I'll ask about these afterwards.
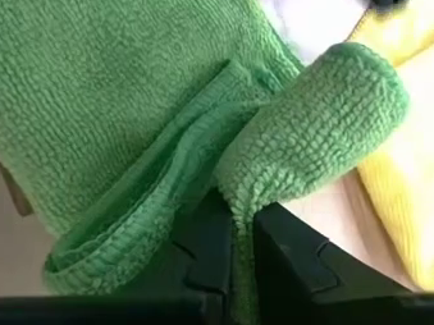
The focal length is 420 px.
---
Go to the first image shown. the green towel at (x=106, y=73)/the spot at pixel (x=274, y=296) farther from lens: The green towel at (x=106, y=73).
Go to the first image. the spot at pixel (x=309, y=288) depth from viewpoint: 0.062 metres.
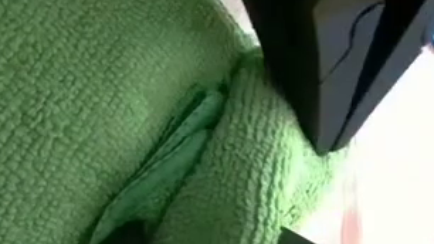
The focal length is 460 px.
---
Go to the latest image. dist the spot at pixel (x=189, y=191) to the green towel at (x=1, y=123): 0.043 metres.
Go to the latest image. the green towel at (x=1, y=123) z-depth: 0.083 metres.
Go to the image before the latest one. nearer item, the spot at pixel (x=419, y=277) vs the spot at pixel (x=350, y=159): The spot at pixel (x=350, y=159).
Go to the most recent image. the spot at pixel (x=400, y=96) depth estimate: 0.198 metres.
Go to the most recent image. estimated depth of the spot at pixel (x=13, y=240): 0.084 metres.
